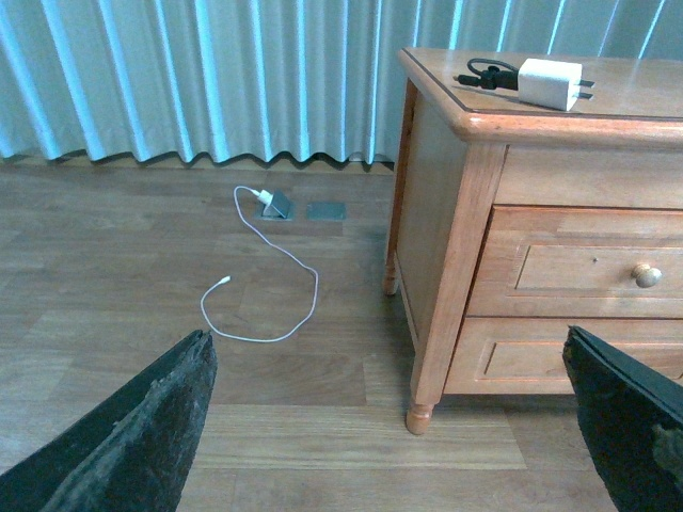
1. Where should a text box go to avoid covering the charger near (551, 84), right or left?
A: left B: right
A: left
2. Sweeping your eyes across from the right edge, would the drawer near (553, 261) be seen after or before the midpoint?
A: after B: before
B: before
3. If I draw an arrow from the gripper to the charger, does it point left or right?
A: left B: right
B: right
